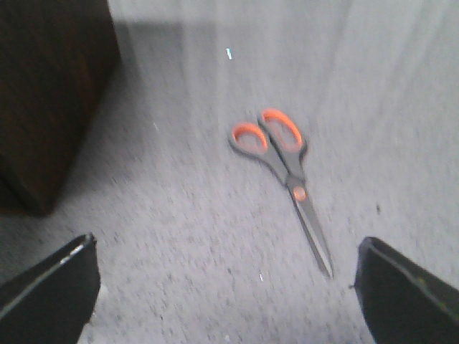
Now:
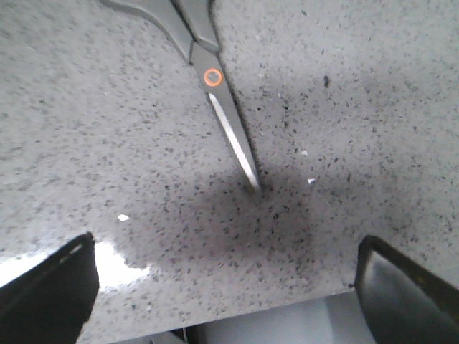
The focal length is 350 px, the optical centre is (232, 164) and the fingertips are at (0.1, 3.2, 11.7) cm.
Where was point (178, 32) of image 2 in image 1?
[278, 167]
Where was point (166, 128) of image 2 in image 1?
[266, 221]
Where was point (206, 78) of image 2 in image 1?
[295, 193]
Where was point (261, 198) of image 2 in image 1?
[331, 277]
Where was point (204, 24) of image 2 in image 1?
[296, 164]
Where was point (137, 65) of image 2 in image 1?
[252, 184]
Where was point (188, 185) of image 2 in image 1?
[277, 259]
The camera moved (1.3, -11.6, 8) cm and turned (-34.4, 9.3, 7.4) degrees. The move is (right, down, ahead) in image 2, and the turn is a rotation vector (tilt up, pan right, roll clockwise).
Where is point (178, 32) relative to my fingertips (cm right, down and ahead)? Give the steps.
In image 1: (278, 167)
Lens distortion: small
Corrected for the turn = (278, 167) rotated by (34.4, -9.3, -7.4) degrees = (207, -74)
Parallax in y = -74 − 32 = -106 px
Pixels from centre = -74 − 164 = -238 px
Depth = (focal length × move down − pixels from centre × move ahead) ÷ parallax = (350 × (-11.6) − (-238) × 8) ÷ (-106) = (-4060 − (-1904)) ÷ (-106) = -2156 ÷ (-106) = 20.3 cm
Right of the camera = (x − centre x) × depth ÷ focal length = (178 − 232) × 20.3 ÷ 350 = -3.1 cm
Down from the camera = (y − centre y) × depth ÷ focal length = (32 − 164) × 20.3 ÷ 350 = -7.7 cm
From the fingertips = (right, down, depth) − fingertips = (-3.1, -7.7, 20.3) − (0.1, 3.2, 11.7) = (-3.2, -10.9, 8.6) cm
Would the fingertips close on that exact spot? no
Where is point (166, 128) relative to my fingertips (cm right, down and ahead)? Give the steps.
In image 1: (266, 221)
Lens distortion: small
Corrected for the turn = (266, 221) rotated by (34.4, -9.3, -7.4) degrees = (201, -2)
Parallax in y = -2 − 128 = -130 px
Pixels from centre = -2 − 164 = -166 px
Depth = (focal length × move down − pixels from centre × move ahead) ÷ parallax = (350 × (-11.6) − (-166) × 8) ÷ (-130) = (-4060 − (-1328)) ÷ (-130) = -2732 ÷ (-130) = 21.0 cm
Right of the camera = (x − centre x) × depth ÷ focal length = (166 − 232) × 21.0 ÷ 350 = -4.0 cm
Down from the camera = (y − centre y) × depth ÷ focal length = (128 − 164) × 21.0 ÷ 350 = -2.2 cm
From the fingertips = (right, down, depth) − fingertips = (-4.0, -2.2, 21.0) − (0.1, 3.2, 11.7) = (-4.1, -5.4, 9.3) cm
Would the fingertips close on that exact spot? no
